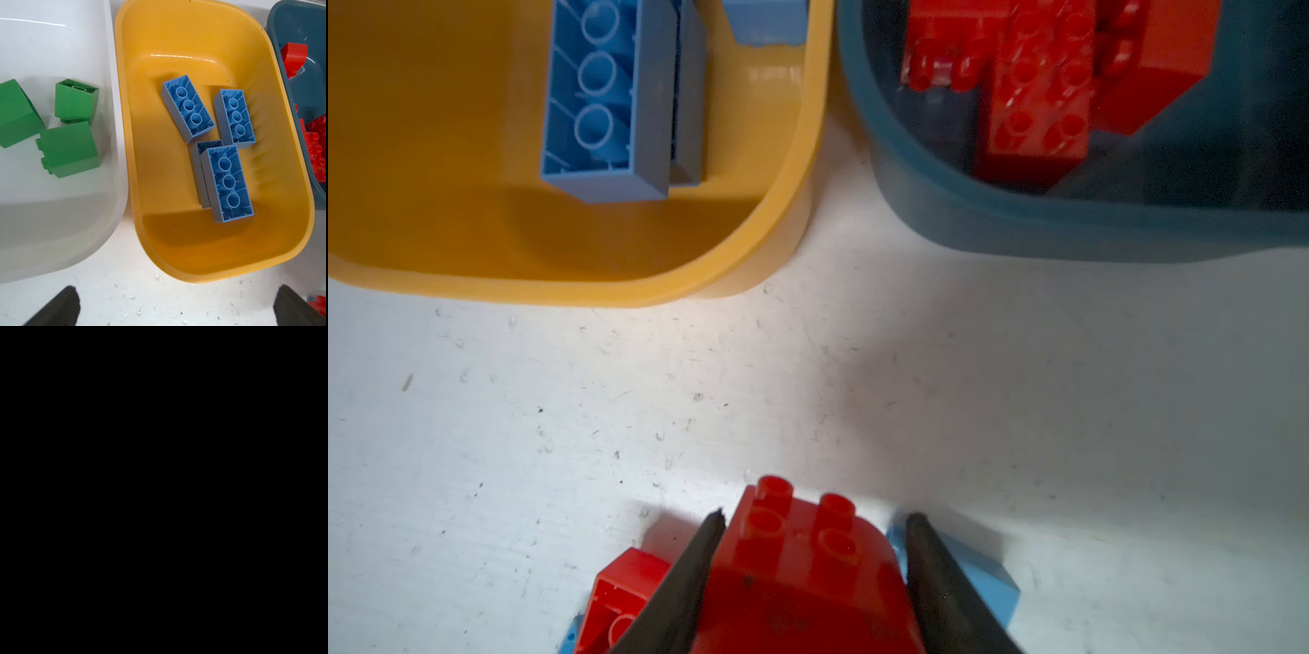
Question: Need the left-right offset of the yellow container @ (200, 274) wrt the fingertips. Tell me briefly.
Answer: Roughly 1.9 cm to the right for the yellow container @ (200, 274).

Question: From where this photo was taken, how far away is the yellow container @ (200, 274)? Answer in a sentence.
Answer: I'd estimate 14.6 cm.

